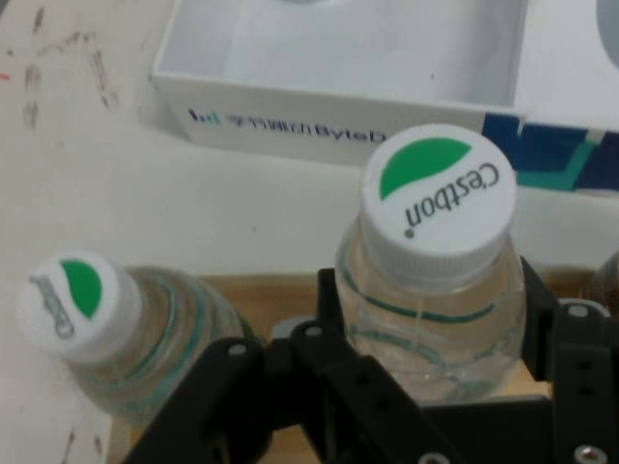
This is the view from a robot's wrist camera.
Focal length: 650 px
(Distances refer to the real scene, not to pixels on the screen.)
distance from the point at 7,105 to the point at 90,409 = 0.228 meters
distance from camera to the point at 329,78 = 0.432 meters
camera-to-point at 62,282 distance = 0.192 meters
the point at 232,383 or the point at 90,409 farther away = the point at 90,409
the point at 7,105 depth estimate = 0.465 meters
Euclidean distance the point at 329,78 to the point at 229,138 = 0.079 meters
